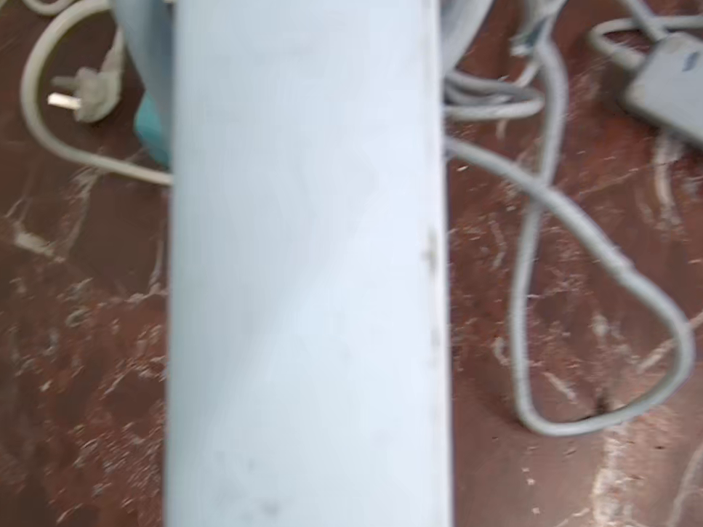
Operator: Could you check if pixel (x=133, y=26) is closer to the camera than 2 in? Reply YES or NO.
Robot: NO
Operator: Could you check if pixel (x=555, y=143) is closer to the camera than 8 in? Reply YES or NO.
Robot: NO
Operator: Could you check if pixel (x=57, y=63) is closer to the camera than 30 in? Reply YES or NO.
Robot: YES
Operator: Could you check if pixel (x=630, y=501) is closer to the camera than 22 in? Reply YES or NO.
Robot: YES
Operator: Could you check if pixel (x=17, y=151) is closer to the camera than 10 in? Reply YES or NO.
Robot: NO
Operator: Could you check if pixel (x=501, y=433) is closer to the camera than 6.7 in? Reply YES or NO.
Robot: NO
